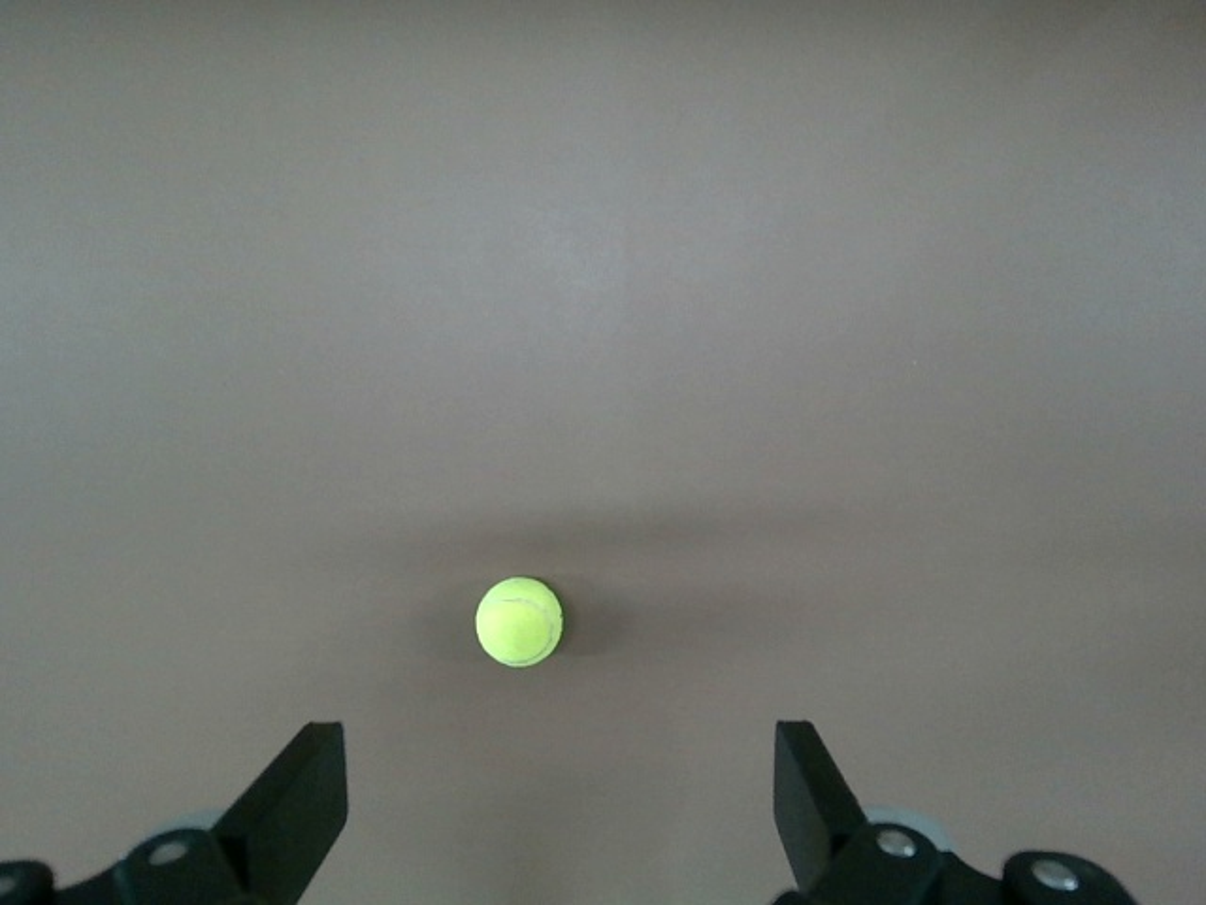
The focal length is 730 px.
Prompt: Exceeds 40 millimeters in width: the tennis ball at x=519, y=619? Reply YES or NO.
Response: YES

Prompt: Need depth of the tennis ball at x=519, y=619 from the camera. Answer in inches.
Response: 21.5

